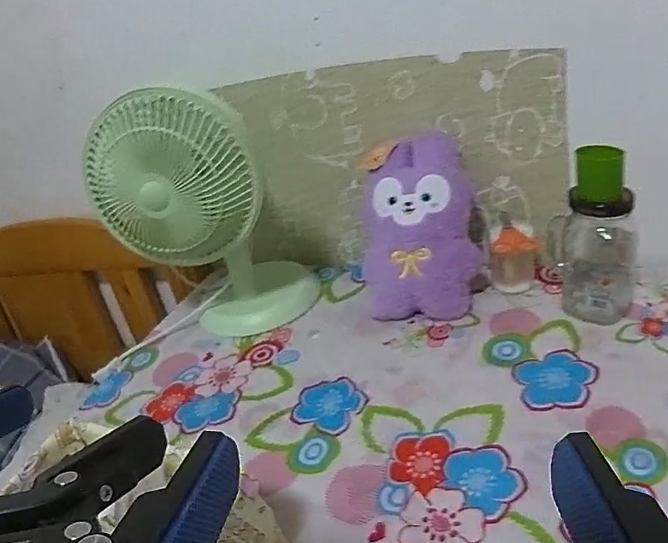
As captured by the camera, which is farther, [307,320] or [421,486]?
[307,320]

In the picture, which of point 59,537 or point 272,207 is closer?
point 59,537

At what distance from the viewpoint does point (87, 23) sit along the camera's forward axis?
2.407ft

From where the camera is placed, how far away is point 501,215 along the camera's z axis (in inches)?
26.10

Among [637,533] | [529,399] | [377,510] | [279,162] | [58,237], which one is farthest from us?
[58,237]

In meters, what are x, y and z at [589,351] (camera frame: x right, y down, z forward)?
(0.260, 0.080, 0.489)

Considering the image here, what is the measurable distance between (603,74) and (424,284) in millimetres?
331

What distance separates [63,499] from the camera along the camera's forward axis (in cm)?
11.4

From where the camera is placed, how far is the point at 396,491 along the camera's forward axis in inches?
15.52

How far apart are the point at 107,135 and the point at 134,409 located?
12.10 inches

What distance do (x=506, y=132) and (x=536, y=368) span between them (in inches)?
11.66

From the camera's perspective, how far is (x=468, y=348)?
0.541 meters

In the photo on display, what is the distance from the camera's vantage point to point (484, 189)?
2.150ft

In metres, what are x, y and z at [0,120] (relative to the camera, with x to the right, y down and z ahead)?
(-0.698, -0.319, 0.904)

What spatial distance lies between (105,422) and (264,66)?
496 millimetres

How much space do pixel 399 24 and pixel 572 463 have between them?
0.605 meters

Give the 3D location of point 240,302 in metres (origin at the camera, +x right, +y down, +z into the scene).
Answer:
(-0.125, 0.040, 0.697)

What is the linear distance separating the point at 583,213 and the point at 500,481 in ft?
0.906

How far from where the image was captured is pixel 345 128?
0.684 meters

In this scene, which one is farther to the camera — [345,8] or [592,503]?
[345,8]

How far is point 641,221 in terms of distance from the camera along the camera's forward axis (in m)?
0.593

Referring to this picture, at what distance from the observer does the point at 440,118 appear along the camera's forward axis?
0.632m

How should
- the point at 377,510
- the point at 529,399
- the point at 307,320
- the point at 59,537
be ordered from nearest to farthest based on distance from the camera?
the point at 59,537, the point at 377,510, the point at 529,399, the point at 307,320
